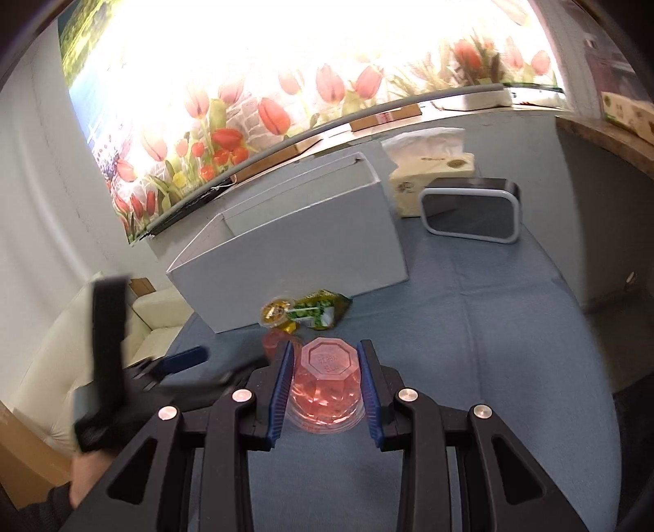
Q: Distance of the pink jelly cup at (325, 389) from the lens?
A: 10.6 centimeters
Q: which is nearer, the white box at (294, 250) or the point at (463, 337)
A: The point at (463, 337)
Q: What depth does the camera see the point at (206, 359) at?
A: 25.5 centimeters
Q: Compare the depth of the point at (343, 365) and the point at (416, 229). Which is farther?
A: The point at (416, 229)
